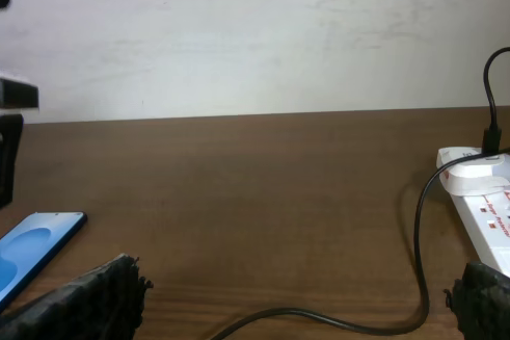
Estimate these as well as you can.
To line the gripper up with the phone, it needs to move 29cm left.
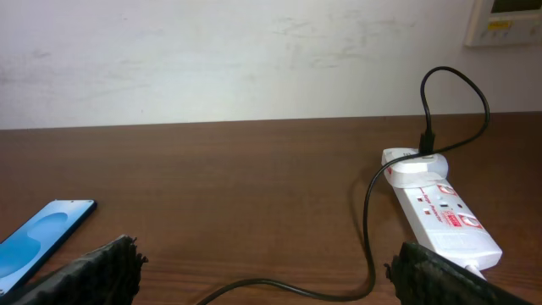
To line the gripper up with the phone, it needs to move 29cm left.
